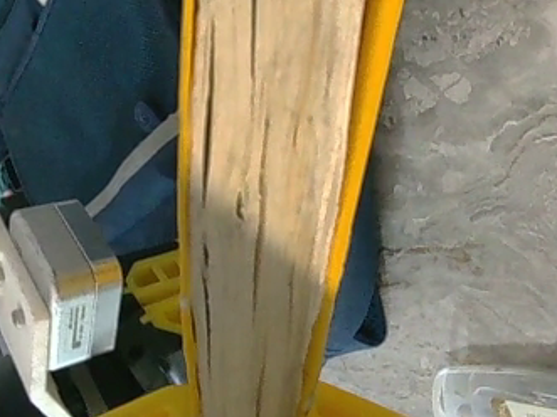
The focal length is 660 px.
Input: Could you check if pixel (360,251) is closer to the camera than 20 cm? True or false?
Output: False.
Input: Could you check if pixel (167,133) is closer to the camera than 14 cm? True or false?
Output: False.
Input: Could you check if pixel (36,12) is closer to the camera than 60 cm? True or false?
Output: True.
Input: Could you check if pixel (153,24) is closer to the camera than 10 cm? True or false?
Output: False.
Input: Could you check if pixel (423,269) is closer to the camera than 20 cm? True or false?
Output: False.
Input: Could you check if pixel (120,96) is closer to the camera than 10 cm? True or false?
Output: False.
